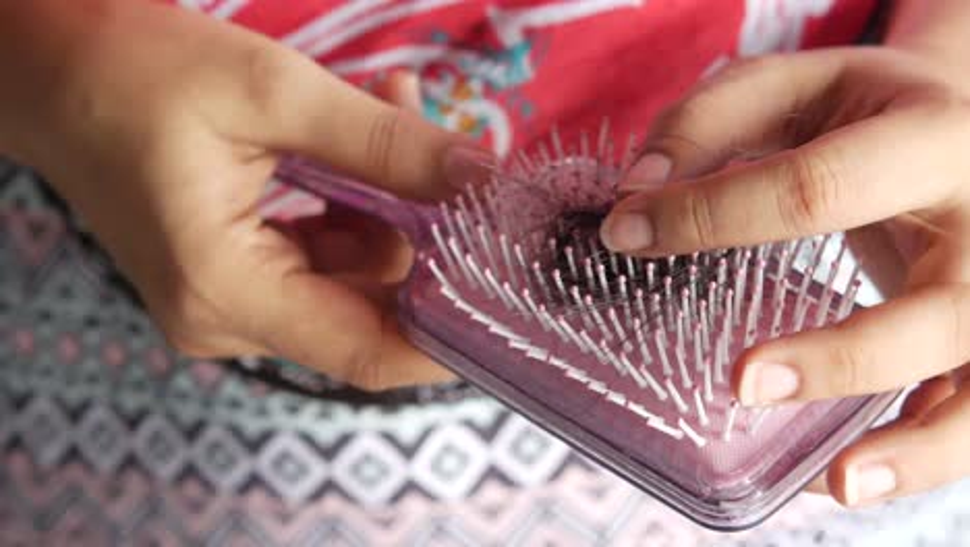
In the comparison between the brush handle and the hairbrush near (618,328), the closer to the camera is the hairbrush.
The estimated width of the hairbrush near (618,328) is 2.5 inches.
